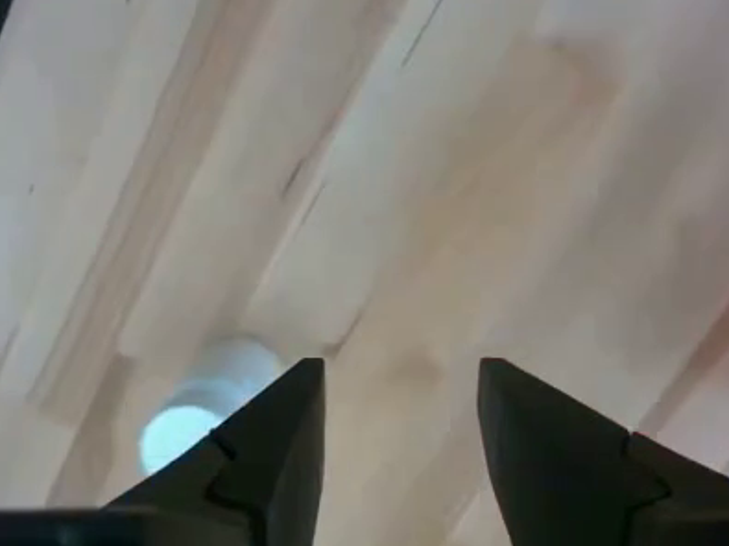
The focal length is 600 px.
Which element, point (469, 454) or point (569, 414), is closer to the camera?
point (569, 414)

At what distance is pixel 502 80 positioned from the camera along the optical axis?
0.239 m

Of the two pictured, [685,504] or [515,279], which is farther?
[515,279]

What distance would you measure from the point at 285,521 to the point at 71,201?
24.3 cm

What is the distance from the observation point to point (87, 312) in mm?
282

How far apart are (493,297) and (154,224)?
152mm

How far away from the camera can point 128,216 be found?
0.268 metres

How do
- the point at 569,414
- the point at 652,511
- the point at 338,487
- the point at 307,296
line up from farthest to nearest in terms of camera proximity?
the point at 338,487, the point at 307,296, the point at 569,414, the point at 652,511

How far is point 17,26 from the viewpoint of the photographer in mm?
252

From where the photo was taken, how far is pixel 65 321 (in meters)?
0.284

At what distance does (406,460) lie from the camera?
0.281 metres

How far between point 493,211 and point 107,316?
0.182 m

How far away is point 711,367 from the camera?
257mm

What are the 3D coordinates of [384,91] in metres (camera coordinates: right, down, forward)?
(0.008, -0.073, 0.243)

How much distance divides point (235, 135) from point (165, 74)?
0.038 m

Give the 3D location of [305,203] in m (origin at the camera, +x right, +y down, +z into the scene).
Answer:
(-0.025, -0.029, 0.254)

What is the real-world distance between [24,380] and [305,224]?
16.5cm

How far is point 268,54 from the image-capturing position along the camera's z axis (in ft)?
0.796

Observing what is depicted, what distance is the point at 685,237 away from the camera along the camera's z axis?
24.7cm

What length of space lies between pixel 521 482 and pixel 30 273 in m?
0.268

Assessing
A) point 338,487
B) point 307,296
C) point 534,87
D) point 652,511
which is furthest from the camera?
point 338,487

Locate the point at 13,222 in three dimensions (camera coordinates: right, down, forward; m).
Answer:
(-0.162, -0.023, 0.276)
